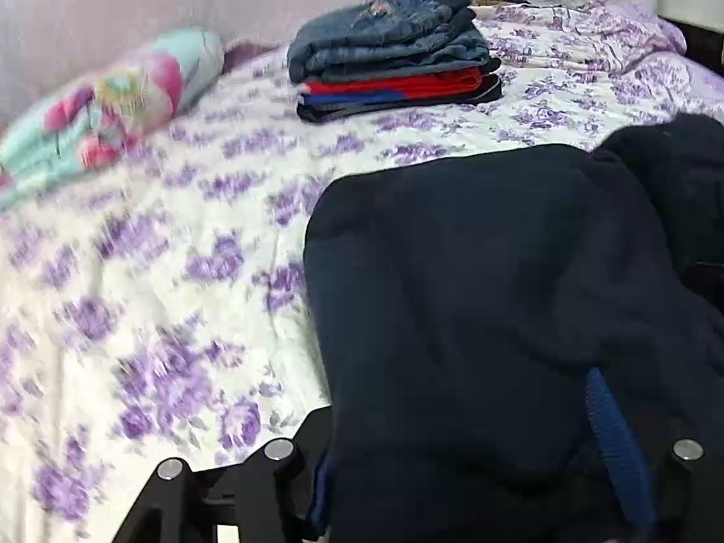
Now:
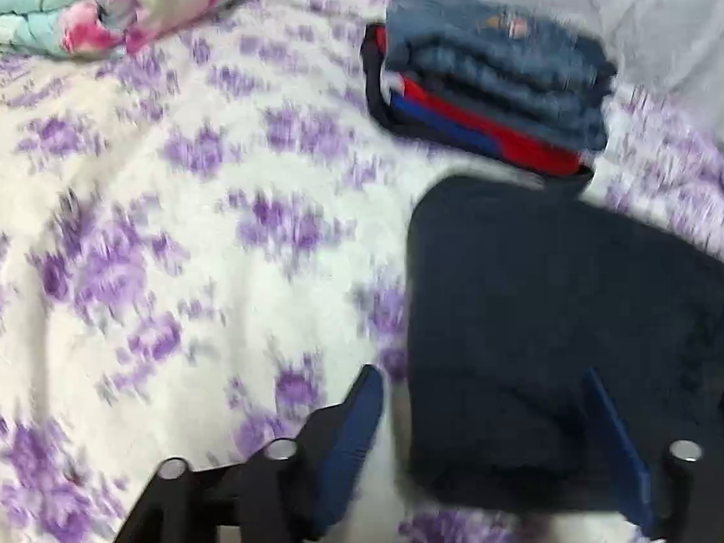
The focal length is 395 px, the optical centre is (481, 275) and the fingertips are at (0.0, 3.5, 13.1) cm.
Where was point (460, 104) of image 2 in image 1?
[355, 79]
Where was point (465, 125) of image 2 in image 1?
[365, 91]
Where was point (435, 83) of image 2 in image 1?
[330, 75]
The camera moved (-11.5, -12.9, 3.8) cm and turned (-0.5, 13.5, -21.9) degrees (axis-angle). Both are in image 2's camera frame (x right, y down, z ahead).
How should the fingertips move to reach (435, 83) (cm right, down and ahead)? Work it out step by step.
Same point in image 1: (330, 75)
Lens distortion: too large to triangulate
Estimated depth ≈ 28.7 cm
Right of the camera ≈ -3.7 cm
Down from the camera ≈ -15.4 cm
Offset = (right, down, depth) - fingertips = (-3.7, -15.4, 28.7) - (0.0, 3.5, 13.1) = (-3.7, -18.9, 15.6) cm
Between the fingers? no
